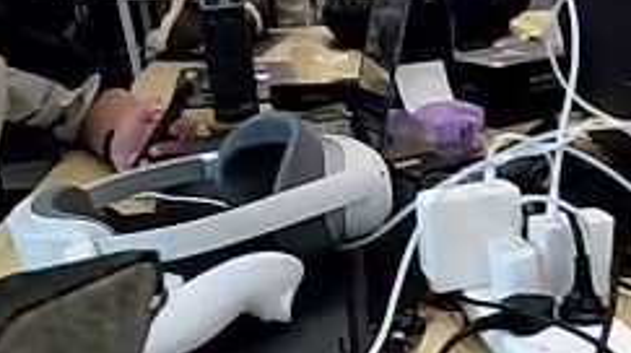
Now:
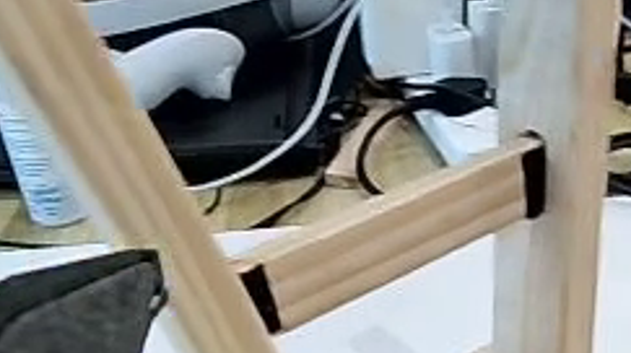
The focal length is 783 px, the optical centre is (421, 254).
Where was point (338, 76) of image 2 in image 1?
[402, 297]
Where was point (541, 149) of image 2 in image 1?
moved
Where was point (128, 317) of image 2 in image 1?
on the gripper
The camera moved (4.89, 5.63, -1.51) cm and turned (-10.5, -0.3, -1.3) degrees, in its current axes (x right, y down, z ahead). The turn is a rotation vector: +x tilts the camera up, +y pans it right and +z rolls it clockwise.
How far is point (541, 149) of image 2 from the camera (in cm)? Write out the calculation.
Same point in image 1: it moved, so can't triangulate
Estimated depth ~ 24.7 cm
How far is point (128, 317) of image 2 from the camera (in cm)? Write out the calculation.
Same point in image 1: it moves with the camera, so can't triangulate
Estimated depth ~ 9.1 cm
